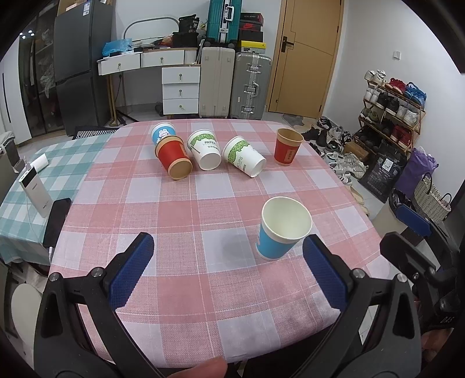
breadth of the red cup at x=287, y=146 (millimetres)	63
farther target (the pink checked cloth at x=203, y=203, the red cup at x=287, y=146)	red cup
